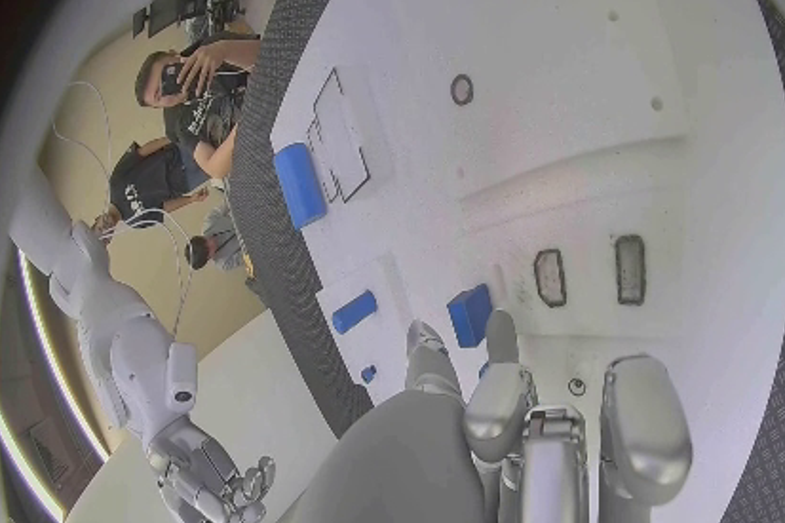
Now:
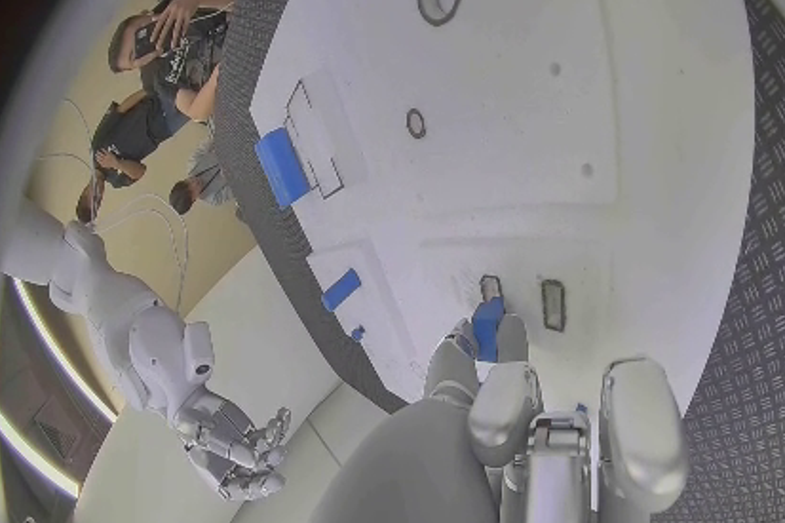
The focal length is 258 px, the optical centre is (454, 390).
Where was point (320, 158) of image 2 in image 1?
[345, 156]
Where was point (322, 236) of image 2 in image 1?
[335, 262]
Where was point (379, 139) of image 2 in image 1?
[415, 120]
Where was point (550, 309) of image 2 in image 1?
[626, 276]
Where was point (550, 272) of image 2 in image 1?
[625, 226]
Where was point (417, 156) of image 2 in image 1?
[461, 125]
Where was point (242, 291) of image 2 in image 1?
[246, 355]
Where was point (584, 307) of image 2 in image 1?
[665, 263]
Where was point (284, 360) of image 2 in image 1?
[284, 431]
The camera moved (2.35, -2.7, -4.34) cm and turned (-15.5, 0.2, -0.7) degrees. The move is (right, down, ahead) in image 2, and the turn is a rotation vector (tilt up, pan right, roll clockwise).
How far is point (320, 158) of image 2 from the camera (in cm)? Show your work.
Match in image 1: (345, 156)
Lens distortion: too large to triangulate
Estimated depth ~ 13.8 cm
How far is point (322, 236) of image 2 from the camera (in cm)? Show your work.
Match in image 1: (335, 262)
Lens distortion: too large to triangulate
Estimated depth ~ 23.6 cm
